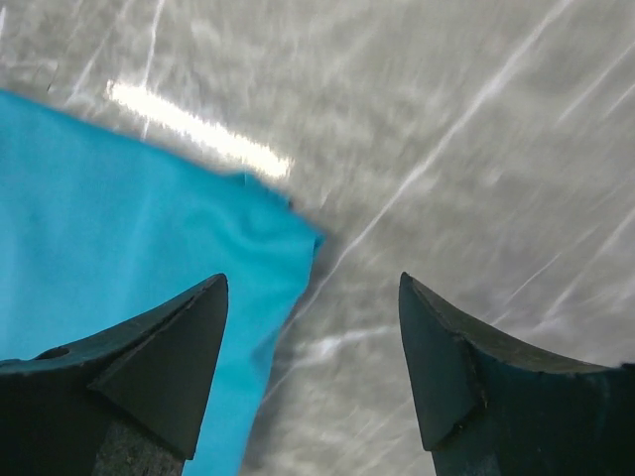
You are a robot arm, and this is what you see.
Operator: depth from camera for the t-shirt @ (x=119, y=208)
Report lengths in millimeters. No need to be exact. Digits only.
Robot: 238
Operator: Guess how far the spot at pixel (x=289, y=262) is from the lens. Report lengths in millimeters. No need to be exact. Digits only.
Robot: 219
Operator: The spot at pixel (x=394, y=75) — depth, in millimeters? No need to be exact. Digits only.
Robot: 227
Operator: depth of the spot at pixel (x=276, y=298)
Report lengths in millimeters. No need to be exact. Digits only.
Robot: 221
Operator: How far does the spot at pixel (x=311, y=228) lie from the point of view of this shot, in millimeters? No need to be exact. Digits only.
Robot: 229
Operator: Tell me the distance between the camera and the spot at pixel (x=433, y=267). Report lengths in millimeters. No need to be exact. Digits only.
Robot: 236
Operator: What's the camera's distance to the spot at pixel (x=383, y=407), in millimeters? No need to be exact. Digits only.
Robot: 247
